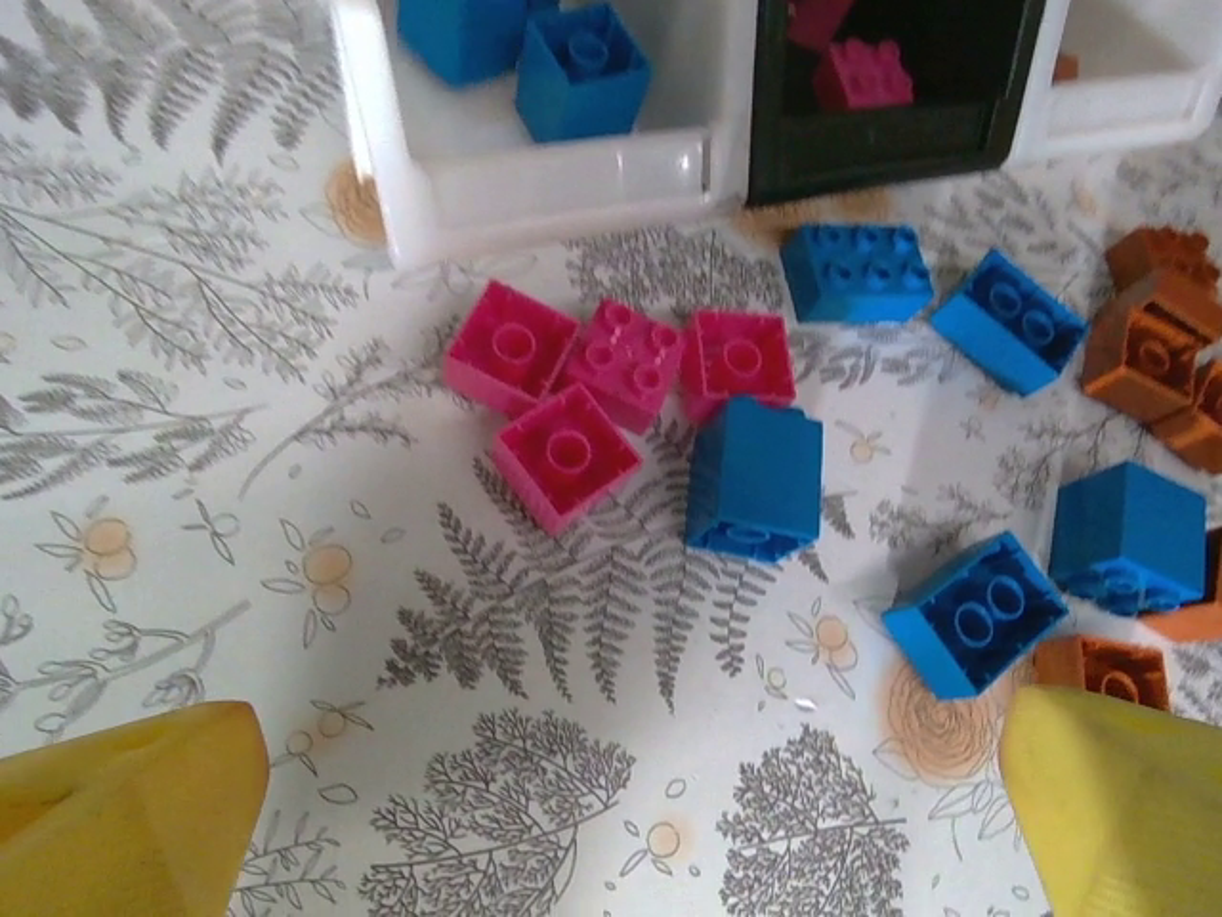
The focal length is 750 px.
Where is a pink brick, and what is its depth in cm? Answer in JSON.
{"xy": [736, 354], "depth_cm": 24.5}
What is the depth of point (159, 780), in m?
0.076
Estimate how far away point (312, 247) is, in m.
0.245
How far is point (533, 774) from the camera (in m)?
0.204
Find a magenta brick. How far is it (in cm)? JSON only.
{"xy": [860, 75], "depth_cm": 29.7}
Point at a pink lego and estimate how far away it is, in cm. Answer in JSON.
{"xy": [506, 354], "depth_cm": 23.0}
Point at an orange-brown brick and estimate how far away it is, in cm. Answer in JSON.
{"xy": [1093, 663], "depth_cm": 24.0}
